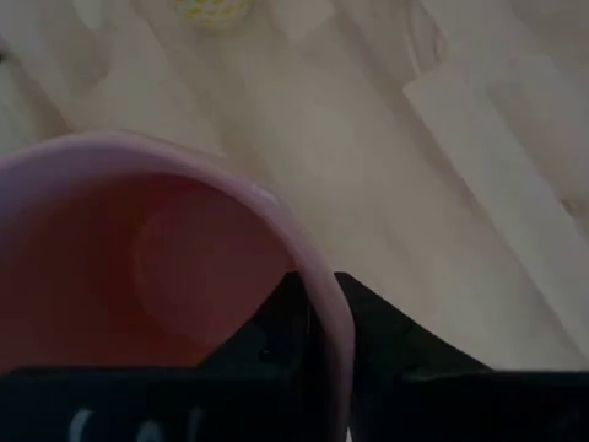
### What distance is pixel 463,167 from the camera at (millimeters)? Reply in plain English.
Looking through the camera, pixel 463,167 is about 299 millimeters away.

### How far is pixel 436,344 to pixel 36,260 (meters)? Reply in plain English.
The actual distance between pixel 436,344 and pixel 36,260 is close to 0.122 meters.

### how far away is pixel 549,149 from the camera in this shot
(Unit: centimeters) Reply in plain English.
Relative to the camera, pixel 549,149 sits at a depth of 28.8 centimeters.

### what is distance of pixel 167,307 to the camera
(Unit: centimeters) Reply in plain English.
In this image, the depth of pixel 167,307 is roughly 16.7 centimeters.

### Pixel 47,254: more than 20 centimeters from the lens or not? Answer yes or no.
no

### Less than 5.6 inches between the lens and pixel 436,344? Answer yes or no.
yes

